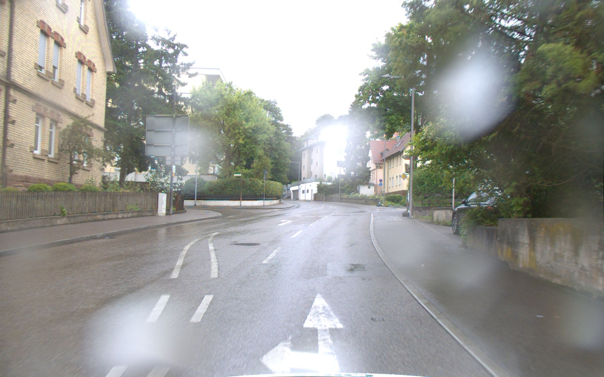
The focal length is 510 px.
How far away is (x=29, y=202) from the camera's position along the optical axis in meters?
15.7

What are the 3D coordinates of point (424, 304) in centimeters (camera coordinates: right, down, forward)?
(158, 153, 684)

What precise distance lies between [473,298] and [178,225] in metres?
16.6

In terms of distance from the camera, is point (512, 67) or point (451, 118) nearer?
point (512, 67)

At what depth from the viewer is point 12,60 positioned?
17.6 m

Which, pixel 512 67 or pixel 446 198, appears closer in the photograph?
pixel 512 67

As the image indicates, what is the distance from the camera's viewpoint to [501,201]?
12.7m

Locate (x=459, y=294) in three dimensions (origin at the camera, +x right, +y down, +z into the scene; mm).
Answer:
(2259, 1538, 7528)

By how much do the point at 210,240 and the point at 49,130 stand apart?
1010cm

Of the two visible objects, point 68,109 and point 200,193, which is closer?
point 68,109

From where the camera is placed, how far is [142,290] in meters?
7.72

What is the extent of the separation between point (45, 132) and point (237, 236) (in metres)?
10.1

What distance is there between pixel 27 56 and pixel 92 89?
6.80 m

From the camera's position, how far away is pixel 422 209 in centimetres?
2969

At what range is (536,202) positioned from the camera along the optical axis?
12950mm

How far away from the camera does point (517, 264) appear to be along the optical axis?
10068 mm

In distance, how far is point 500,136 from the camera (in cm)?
1042

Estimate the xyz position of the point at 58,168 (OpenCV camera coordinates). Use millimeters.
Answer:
(-10384, -684, 21184)

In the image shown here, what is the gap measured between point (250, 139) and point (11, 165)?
96.8 feet

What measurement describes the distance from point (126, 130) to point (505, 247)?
25510 mm

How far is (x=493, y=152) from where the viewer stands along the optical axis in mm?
12059

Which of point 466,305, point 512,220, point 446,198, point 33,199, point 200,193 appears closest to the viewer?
point 466,305

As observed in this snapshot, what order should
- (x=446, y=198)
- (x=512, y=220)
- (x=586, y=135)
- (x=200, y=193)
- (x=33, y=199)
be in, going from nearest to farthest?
(x=586, y=135)
(x=512, y=220)
(x=33, y=199)
(x=446, y=198)
(x=200, y=193)
